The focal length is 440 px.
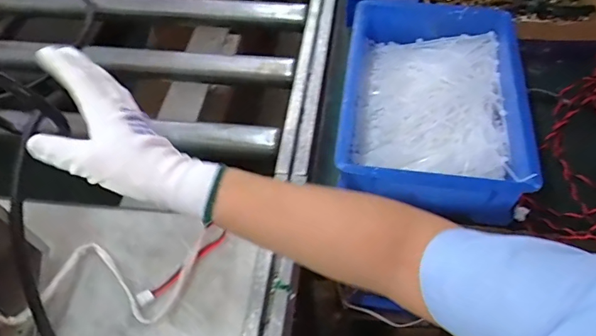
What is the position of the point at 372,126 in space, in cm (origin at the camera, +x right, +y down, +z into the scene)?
(9.1, -5.0, 53.6)

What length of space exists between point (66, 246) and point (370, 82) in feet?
1.345

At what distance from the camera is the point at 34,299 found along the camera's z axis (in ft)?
1.414

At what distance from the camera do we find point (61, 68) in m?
0.385

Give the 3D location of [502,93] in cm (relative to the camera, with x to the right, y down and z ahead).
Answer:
(25.2, -9.2, 53.1)

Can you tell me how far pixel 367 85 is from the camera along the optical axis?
1.830 feet

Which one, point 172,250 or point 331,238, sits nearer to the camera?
point 331,238

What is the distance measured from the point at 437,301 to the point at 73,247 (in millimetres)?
412

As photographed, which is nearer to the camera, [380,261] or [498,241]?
[498,241]

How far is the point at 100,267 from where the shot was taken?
49.2 centimetres

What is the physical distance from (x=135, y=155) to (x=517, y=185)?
1.167 ft

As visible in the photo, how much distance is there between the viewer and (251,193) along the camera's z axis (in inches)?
14.42

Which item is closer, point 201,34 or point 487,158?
point 487,158

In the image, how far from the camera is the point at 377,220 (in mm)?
345

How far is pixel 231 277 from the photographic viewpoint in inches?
19.06

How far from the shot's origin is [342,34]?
65.9cm

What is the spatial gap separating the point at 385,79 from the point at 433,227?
0.266m

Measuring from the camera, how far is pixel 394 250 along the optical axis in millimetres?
340

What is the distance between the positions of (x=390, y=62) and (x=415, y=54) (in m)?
0.039

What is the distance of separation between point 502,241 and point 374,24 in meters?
0.408

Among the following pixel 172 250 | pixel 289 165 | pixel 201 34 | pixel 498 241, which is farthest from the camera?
pixel 201 34

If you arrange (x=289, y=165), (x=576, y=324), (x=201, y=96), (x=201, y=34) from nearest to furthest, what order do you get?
(x=576, y=324)
(x=289, y=165)
(x=201, y=96)
(x=201, y=34)

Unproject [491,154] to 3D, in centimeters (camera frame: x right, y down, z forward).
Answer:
(22.0, -1.5, 48.9)
